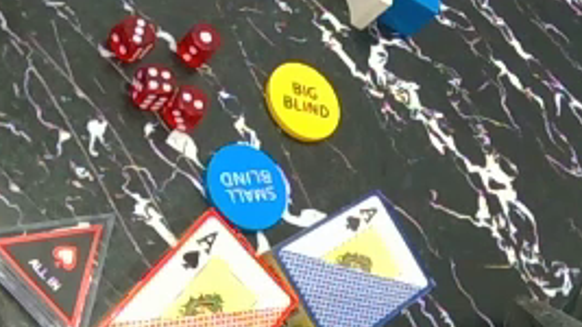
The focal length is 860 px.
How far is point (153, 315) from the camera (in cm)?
38.9
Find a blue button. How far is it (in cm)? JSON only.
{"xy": [249, 190], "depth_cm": 46.4}
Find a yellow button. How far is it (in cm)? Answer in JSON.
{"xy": [304, 103], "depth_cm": 50.9}
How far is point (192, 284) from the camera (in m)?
0.406
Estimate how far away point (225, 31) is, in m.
0.504
